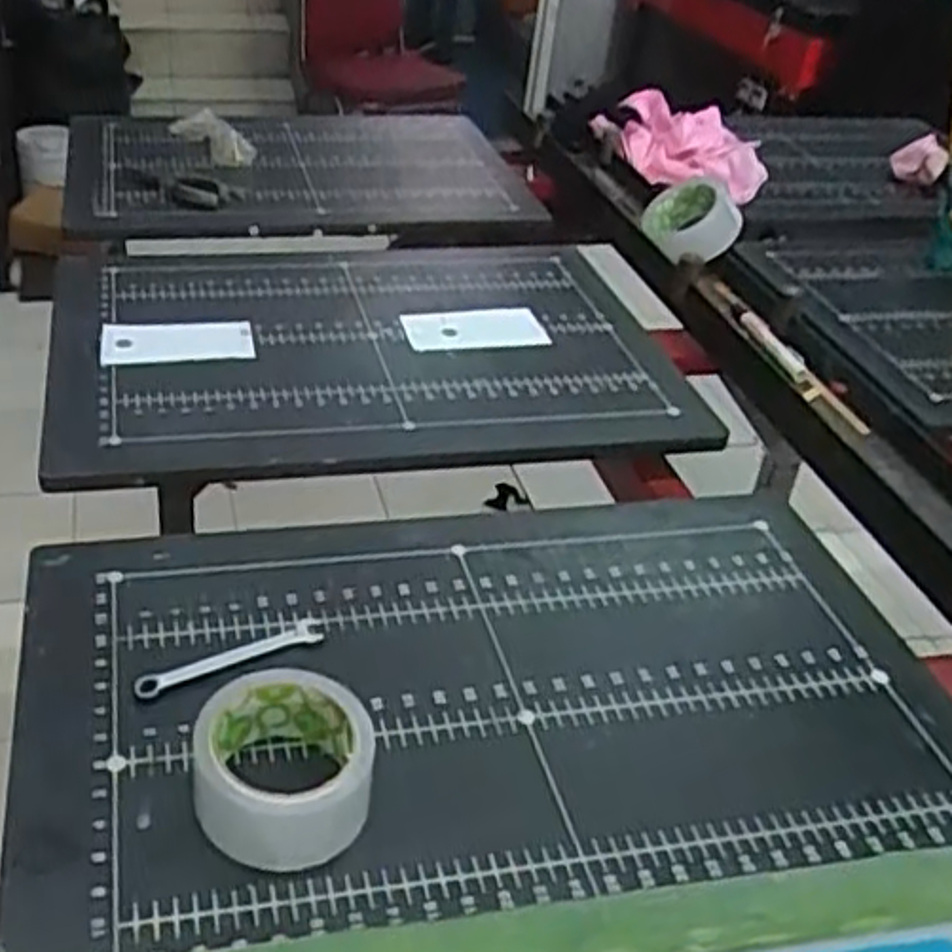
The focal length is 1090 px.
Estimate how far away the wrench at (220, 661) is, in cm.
69.7
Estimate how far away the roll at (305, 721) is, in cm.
60.6
